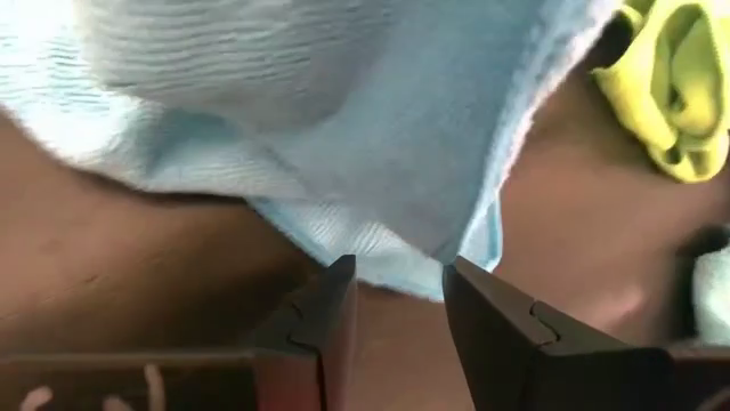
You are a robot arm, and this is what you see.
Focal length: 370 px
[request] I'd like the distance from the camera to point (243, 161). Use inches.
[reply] Roughly 4.5 in
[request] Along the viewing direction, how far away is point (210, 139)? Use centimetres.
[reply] Roughly 11.0 cm
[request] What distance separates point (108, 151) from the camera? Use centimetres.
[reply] Roughly 10.1 cm
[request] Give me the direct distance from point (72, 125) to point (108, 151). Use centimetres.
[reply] Roughly 1.1 cm
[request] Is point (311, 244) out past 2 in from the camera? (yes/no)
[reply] Yes
